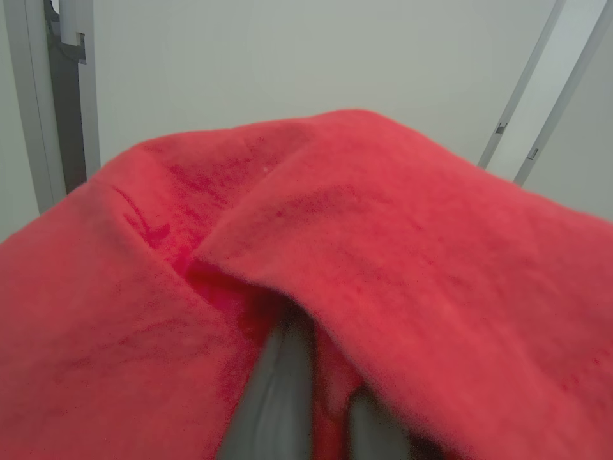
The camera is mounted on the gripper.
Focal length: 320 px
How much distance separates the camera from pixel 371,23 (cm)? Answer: Roughly 57.9 cm.
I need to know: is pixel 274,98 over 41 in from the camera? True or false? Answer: false
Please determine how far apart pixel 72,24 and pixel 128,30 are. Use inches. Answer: Looks like 2.3 in.
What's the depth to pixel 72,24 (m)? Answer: About 0.370 m.
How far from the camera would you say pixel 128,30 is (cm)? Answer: Its depth is about 40.1 cm.
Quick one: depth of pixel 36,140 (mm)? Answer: 413 mm or so.
